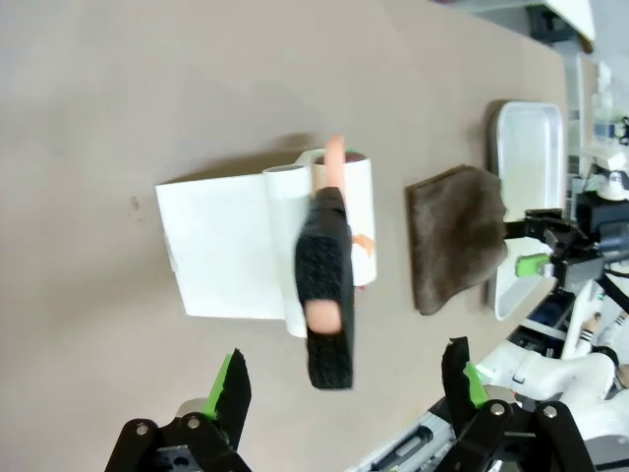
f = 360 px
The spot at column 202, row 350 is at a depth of 11.0 inches.
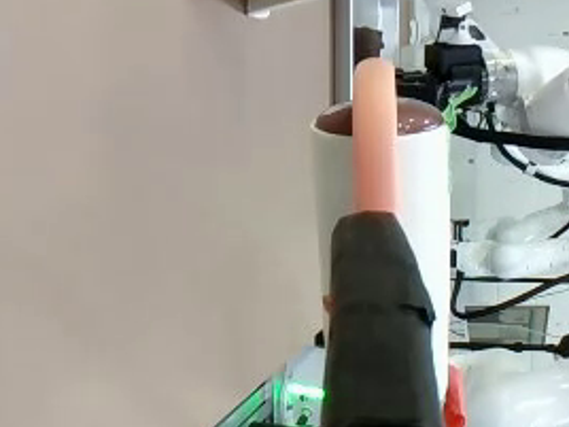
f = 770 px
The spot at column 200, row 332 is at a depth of 22.4 inches.
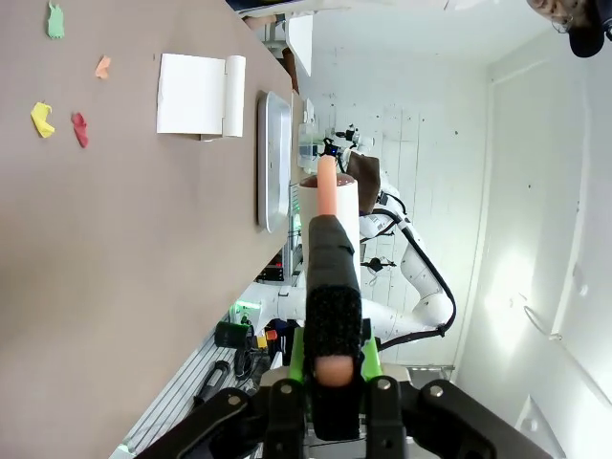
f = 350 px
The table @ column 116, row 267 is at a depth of 12.9 inches.
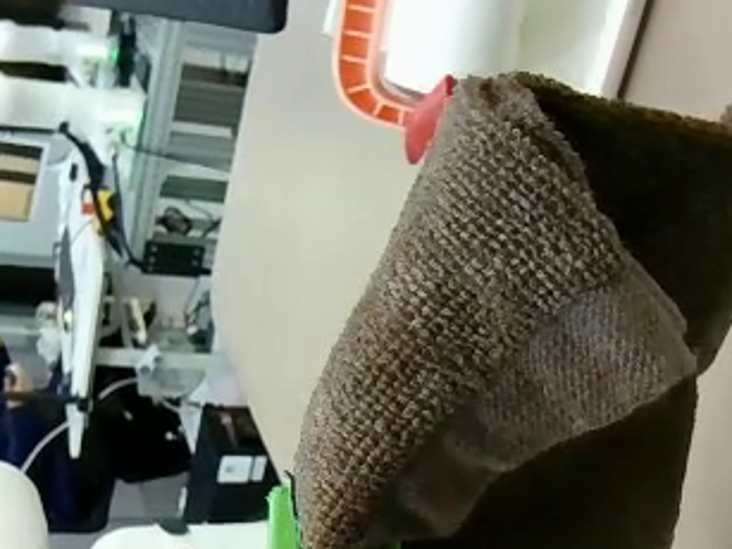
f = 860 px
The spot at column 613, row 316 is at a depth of 4.5 inches.
